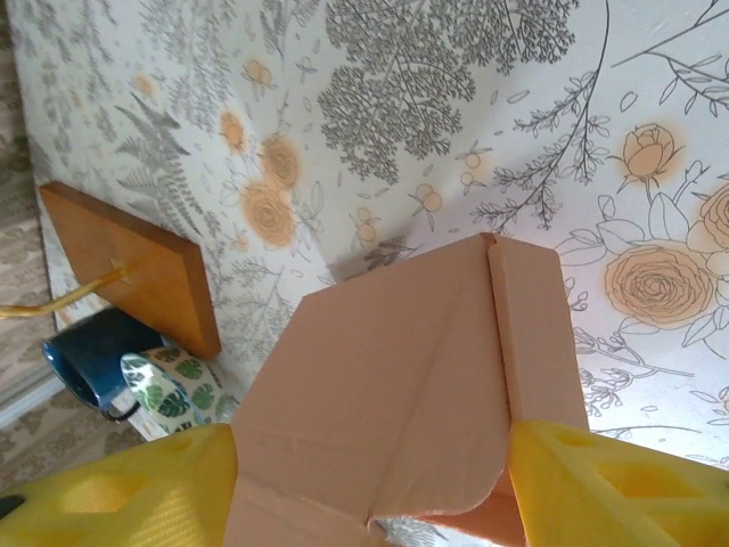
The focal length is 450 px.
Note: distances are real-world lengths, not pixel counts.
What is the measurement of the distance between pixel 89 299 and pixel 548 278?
1.875ft

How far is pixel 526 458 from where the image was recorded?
0.278 feet

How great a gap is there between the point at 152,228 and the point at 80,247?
0.421 feet

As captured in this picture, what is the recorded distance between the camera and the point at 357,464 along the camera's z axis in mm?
133

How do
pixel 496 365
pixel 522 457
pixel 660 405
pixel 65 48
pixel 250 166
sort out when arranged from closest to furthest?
pixel 522 457, pixel 496 365, pixel 660 405, pixel 250 166, pixel 65 48

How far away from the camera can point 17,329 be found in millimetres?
654

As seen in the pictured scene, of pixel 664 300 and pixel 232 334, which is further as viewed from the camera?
pixel 232 334

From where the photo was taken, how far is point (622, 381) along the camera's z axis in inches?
8.40

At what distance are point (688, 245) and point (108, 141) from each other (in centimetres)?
39.2

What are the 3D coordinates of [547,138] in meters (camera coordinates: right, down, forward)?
(0.072, -0.054, 0.178)

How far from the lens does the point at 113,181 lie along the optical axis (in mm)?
381

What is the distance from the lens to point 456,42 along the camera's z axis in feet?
0.59

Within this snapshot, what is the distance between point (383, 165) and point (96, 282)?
0.32 metres

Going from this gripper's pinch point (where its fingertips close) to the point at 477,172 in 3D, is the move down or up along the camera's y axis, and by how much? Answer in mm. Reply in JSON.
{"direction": "up", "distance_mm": 81}

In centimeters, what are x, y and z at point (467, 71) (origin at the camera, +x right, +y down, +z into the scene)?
(4.1, -8.3, 18.2)

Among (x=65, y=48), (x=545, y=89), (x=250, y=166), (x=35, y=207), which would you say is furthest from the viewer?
(x=35, y=207)

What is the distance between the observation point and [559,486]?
0.234 ft

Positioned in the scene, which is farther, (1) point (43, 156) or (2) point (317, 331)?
(1) point (43, 156)

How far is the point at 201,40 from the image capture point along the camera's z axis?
250mm

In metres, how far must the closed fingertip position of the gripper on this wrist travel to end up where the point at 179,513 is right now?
0.04

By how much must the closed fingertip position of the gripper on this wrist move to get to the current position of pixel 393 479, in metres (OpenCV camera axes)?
(0.006, 0.021, 0.029)

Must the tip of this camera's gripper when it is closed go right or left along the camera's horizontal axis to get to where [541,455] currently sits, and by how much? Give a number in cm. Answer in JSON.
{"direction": "right", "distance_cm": 3.0}

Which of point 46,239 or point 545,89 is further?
point 46,239

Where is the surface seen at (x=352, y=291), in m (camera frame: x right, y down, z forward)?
(-0.007, 0.009, 0.217)

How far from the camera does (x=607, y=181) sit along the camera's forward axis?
0.571 feet

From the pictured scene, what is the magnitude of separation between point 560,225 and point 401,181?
0.08m

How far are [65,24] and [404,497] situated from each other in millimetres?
376
